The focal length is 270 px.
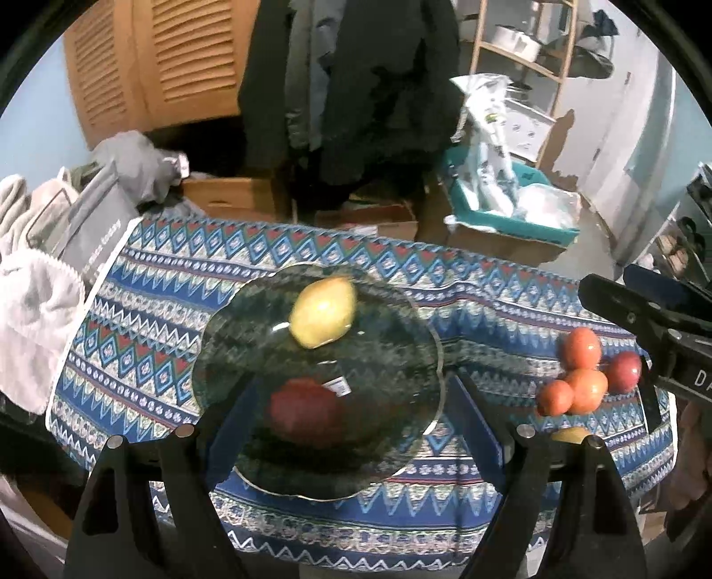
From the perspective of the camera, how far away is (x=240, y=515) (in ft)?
0.585

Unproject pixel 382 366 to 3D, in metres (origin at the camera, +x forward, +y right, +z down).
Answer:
(0.288, 0.031, 0.071)

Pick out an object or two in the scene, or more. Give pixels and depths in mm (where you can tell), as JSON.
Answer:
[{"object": "yellow fruit", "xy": [324, 312], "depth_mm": 264}, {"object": "blue patterned tablecloth", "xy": [490, 285], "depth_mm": 339}, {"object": "clear glass plate", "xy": [401, 356]}, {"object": "wooden shelf", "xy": [556, 67]}, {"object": "white towel", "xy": [36, 312]}, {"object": "red apple", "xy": [307, 410]}]

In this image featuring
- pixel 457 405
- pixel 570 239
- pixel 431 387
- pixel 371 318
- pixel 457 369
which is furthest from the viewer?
pixel 570 239

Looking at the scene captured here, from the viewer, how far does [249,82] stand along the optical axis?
39.3 cm

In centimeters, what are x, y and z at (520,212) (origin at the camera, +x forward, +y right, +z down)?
(52.3, 38.4, -20.2)

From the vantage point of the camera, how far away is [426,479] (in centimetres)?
21.7

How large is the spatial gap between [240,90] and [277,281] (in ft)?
1.508

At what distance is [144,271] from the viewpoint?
1.072 ft

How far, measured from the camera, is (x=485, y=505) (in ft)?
0.617

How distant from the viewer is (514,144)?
0.599 metres

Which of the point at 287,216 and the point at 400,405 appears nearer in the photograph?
the point at 400,405

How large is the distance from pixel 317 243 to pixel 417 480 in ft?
1.011

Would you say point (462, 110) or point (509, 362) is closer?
point (509, 362)

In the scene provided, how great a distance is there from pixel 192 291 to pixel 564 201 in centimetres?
76.0

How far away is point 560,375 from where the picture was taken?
291 mm

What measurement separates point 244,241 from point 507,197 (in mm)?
560

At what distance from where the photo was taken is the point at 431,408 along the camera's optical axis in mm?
220
